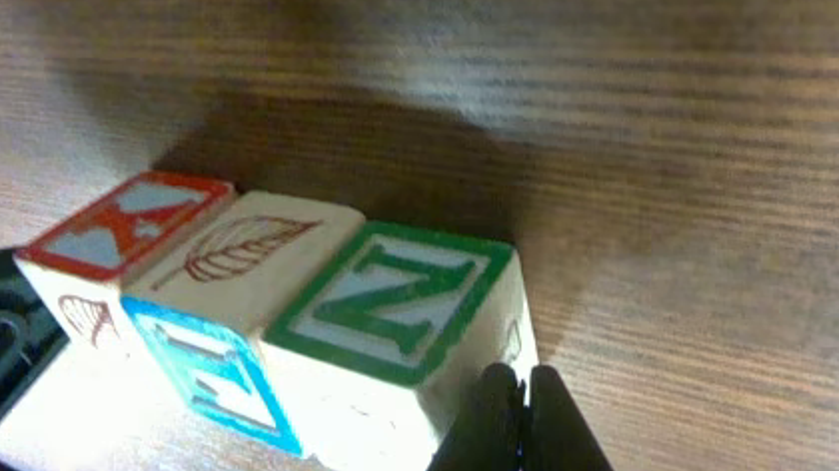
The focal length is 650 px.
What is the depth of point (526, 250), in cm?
10.3
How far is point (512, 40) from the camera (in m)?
0.084
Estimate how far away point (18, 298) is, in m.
0.124
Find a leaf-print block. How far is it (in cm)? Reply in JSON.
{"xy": [206, 300], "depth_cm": 10.0}
